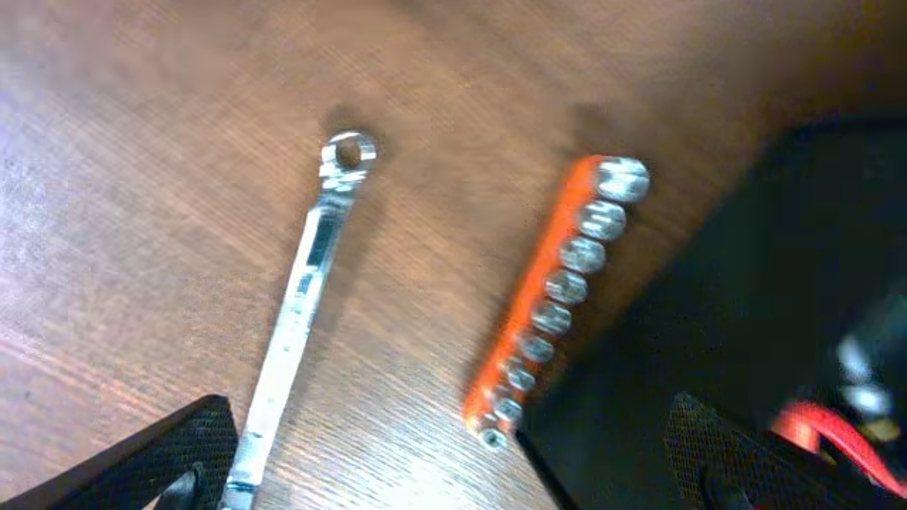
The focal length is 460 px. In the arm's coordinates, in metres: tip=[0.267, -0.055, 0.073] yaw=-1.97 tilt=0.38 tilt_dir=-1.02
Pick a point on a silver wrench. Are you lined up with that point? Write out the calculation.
Silver wrench: at (296, 306)
Where the gripper would land: (401, 311)
Offset right in the picture ≈ -0.037 m
Offset up in the picture ≈ 0.006 m
Picture right, in the arm's axes = (cos(yaw), sin(yaw)) = (cos(-1.97), sin(-1.97)) = (-0.389, -0.921)
Picture up, in the arm's axes = (-sin(yaw), cos(yaw)) = (0.921, -0.389)
Move = offset right × picture right + offset up × picture up = -0.037 × (-0.389, -0.921) + 0.006 × (0.921, -0.389) = (0.020, 0.032) m
New position = tip + move = (0.267, -0.055) + (0.020, 0.032) = (0.287, -0.023) m
Distance to move = √(0.020² + 0.032²) = 0.038 m
Lined up (within 0.02 m)? 0.038 ≥ 0.02, so no
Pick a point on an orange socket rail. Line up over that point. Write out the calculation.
Orange socket rail: at (557, 289)
Where the gripper would land: (401, 311)
Offset right in the picture ≈ 0.054 m
Offset up in the picture ≈ 0.010 m
Picture right, in the arm's axes = (cos(yaw), sin(yaw)) = (cos(-1.97), sin(-1.97)) = (-0.389, -0.921)
Picture up, in the arm's axes = (-sin(yaw), cos(yaw)) = (0.921, -0.389)
Move = offset right × picture right + offset up × picture up = 0.054 × (-0.389, -0.921) + 0.010 × (0.921, -0.389) = (-0.012, -0.054) m
New position = tip + move = (0.267, -0.055) + (-0.012, -0.054) = (0.255, -0.109) m
Distance to move = √((-0.012)² + (-0.054)²) = 0.055 m
Lined up before moving (within 0.02 m)? 0.055 ≥ 0.02, so no
